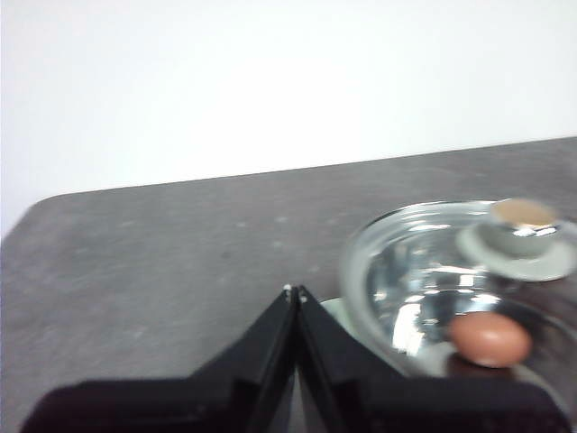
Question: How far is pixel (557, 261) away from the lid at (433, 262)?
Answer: 14.1 cm

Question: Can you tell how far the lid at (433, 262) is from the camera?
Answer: 40.1 cm

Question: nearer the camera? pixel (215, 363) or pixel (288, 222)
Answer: pixel (215, 363)

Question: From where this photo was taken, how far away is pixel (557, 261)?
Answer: 26.5 cm

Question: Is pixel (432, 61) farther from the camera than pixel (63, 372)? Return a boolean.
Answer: true

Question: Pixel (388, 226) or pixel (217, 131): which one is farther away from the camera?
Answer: pixel (217, 131)

